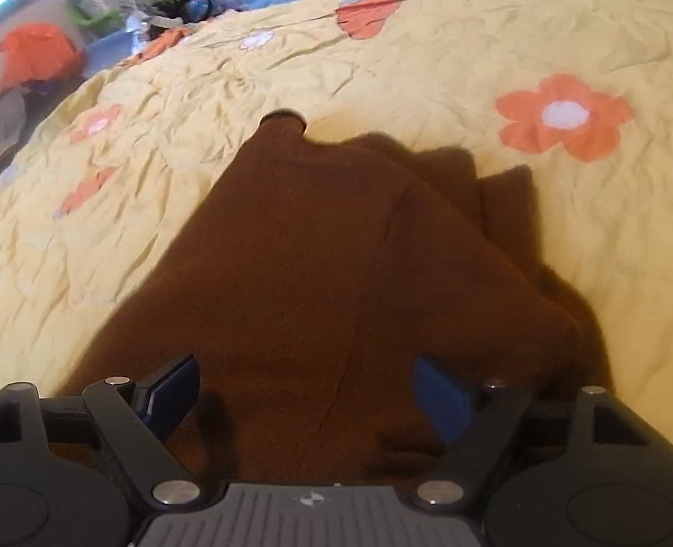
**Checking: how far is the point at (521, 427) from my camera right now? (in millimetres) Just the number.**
77

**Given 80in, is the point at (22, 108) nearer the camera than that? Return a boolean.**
true

